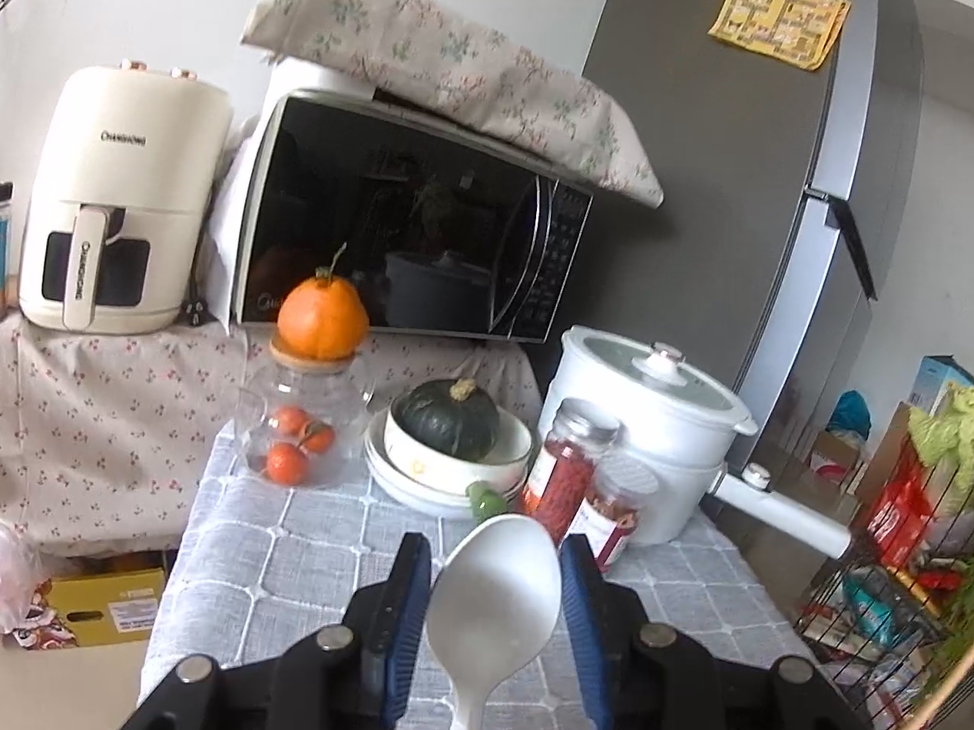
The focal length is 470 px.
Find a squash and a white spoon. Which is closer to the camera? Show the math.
Squash: pixel (447, 415), depth: about 44.2 cm
White spoon: pixel (495, 606), depth: about 11.7 cm
Depths: 11.7 < 44.2
Answer: white spoon
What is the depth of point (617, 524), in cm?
38.8
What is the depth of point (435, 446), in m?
0.43
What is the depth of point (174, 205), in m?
0.38
